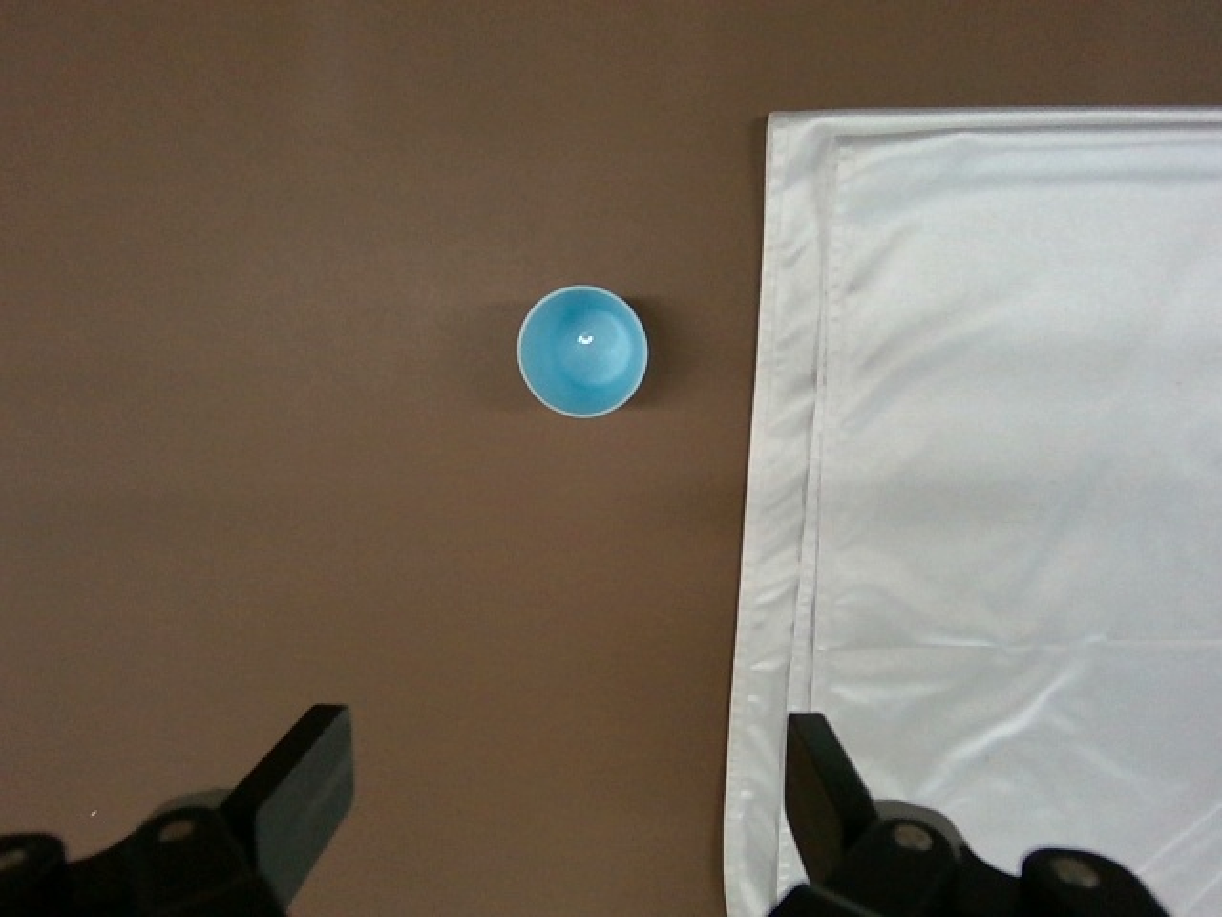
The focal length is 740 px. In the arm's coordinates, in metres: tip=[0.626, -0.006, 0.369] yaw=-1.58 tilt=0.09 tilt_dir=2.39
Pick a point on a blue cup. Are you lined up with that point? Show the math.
Blue cup: pixel (583, 354)
Going straight down, the gripper lands at: (634, 473)
Gap right in the image ≈ -0.034 m
Gap up in the image ≈ 0.085 m
Image right, in the arm's axes = (cos(yaw), sin(yaw)) = (cos(-1.58), sin(-1.58)) = (-0.009, -1.000)
Image up, in the arm's axes = (-sin(yaw), cos(yaw)) = (1.000, -0.009)
Move = gap right × image right + gap up × image up = -0.034 × (-0.009, -1.000) + 0.085 × (1.000, -0.009) = (0.085, 0.033) m
Target = tip + move = (0.626, -0.006) + (0.085, 0.033) = (0.711, 0.027) m
Length of the move = √(0.085² + 0.033²) = 0.091 m
Lined up (within 0.02 m)? 0.091 ≥ 0.02, so no
